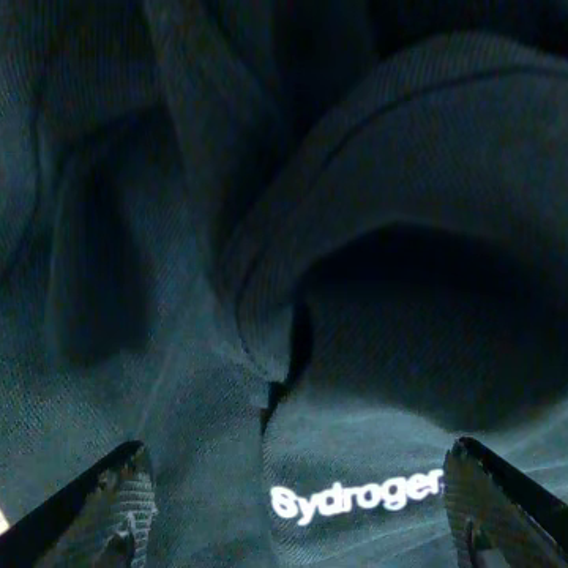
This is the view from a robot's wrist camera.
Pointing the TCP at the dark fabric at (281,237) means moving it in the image up.
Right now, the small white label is two inches from the gripper tips.
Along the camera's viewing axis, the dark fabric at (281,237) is four inches out.
